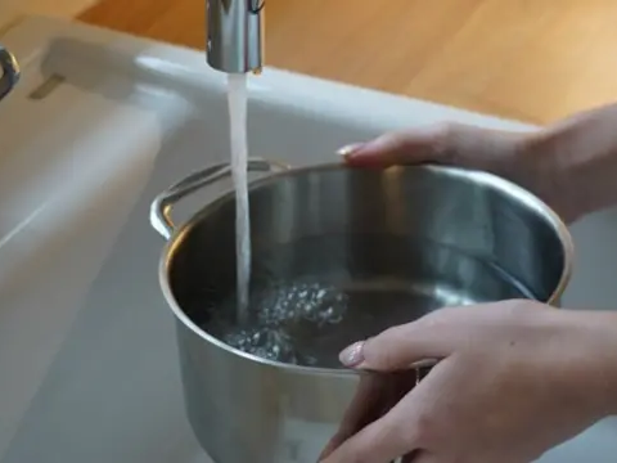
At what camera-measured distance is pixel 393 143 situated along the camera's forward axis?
0.70 metres

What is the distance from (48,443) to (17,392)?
0.16ft

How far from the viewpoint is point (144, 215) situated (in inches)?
32.4

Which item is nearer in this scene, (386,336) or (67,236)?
(386,336)

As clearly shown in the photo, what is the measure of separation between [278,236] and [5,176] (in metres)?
0.18

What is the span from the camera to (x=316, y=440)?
58 cm

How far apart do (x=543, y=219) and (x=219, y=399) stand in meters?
0.19

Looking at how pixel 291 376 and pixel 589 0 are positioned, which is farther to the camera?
pixel 589 0

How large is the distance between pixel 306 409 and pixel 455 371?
0.07 meters

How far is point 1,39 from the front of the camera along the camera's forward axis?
0.87 metres

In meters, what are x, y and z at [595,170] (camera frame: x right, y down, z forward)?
(0.16, -0.03, 0.74)

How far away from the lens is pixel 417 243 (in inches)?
28.1

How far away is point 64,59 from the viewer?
869 millimetres

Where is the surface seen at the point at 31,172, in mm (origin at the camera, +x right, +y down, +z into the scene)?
(-166, -35, 772)

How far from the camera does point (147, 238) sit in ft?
2.72

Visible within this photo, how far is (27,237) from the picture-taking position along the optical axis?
0.73 meters

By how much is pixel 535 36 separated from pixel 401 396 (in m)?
0.47

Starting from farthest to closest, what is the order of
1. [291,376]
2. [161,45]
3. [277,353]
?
1. [161,45]
2. [277,353]
3. [291,376]

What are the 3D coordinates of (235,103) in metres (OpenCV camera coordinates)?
(-0.04, -0.07, 0.66)

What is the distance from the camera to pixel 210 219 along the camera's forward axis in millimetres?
673

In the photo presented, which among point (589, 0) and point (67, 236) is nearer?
point (67, 236)

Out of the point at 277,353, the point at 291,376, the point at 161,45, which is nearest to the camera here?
the point at 291,376

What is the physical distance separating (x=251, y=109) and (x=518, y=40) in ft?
0.78
